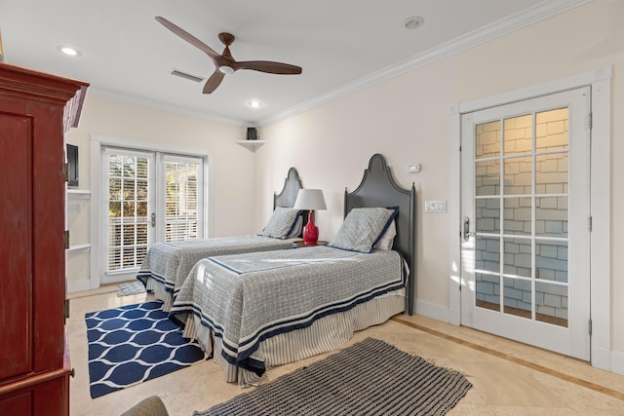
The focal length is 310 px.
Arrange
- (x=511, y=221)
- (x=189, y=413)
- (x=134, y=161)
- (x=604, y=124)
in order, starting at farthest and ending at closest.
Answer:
(x=134, y=161) > (x=511, y=221) > (x=604, y=124) > (x=189, y=413)

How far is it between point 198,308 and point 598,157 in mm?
3161

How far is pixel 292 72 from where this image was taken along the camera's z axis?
2.87m

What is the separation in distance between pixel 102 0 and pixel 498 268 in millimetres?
3869

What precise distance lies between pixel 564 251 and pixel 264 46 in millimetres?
3151

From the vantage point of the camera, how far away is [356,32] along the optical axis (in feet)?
9.05

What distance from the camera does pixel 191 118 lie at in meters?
5.02

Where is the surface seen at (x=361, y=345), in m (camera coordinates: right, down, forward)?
(0.40, 1.10, 2.46)

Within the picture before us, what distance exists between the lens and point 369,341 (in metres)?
2.54

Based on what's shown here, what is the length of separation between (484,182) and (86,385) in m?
3.39

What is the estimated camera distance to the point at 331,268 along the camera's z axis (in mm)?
2531

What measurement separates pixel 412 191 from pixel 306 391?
7.07ft

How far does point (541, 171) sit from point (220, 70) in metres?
2.90

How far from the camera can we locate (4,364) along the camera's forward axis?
80 centimetres

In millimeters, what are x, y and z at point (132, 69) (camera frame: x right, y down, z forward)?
(-2060, -1585, 3512)

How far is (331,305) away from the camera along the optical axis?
2.44m

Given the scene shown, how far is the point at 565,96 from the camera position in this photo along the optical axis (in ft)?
7.58

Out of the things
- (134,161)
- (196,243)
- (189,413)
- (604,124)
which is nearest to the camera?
(189,413)

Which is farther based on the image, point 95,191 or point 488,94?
point 95,191

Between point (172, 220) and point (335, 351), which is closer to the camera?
point (335, 351)

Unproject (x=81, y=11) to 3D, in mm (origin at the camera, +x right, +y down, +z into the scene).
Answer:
(-1844, -1575, 2453)

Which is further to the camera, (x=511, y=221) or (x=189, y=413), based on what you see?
(x=511, y=221)

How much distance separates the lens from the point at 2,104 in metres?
0.80
